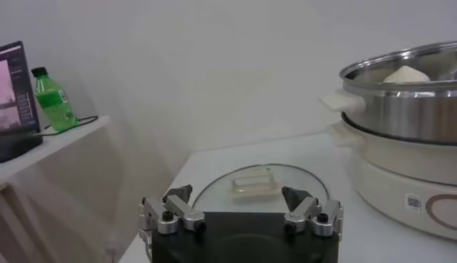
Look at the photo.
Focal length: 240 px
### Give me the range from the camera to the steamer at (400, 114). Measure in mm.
About 288 mm from the camera.

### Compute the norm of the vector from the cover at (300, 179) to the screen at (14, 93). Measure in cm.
Somewhere around 81.5 cm.

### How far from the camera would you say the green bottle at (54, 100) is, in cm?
I'd say 59.4 cm.

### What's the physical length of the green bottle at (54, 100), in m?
That's around 0.165 m.

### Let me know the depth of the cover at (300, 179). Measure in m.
Around 0.526 m.

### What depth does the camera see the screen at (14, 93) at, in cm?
Approximately 66.5 cm.

